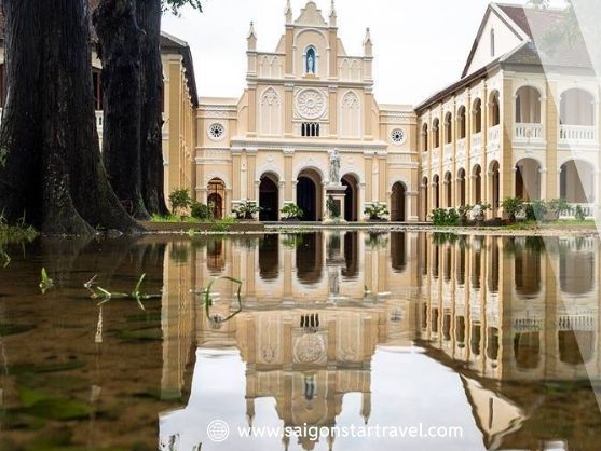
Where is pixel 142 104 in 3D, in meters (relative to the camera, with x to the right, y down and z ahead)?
(-3.03, -2.34, 13.51)

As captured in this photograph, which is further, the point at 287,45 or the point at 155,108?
the point at 287,45

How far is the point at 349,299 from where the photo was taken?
7.90 ft

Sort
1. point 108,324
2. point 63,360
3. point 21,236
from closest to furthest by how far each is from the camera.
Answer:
point 63,360, point 108,324, point 21,236

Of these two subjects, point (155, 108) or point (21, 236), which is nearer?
point (21, 236)

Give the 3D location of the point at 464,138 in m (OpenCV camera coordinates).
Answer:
(7.44, -3.94, 30.99)

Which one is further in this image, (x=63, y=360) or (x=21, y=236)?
(x=21, y=236)

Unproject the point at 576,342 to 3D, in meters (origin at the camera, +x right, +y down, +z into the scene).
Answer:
(0.61, 0.26, 1.50)

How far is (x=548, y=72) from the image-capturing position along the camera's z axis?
1036 inches

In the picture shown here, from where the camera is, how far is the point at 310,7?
1459 inches

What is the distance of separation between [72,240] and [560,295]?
5545 mm

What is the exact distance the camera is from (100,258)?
4413mm

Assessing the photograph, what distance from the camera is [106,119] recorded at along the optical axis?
38.7 feet

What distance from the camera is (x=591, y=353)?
1.37 metres

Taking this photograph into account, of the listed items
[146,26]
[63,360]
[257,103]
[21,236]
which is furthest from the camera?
[257,103]

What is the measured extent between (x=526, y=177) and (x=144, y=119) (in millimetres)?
19039

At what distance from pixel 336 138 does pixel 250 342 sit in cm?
3529

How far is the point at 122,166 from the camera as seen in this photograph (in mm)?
11618

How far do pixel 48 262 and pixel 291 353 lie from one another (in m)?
2.92

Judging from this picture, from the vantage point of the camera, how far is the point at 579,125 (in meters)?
28.1

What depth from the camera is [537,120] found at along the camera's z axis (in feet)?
93.8

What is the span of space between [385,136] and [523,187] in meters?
10.9

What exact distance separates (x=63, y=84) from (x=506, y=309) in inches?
270
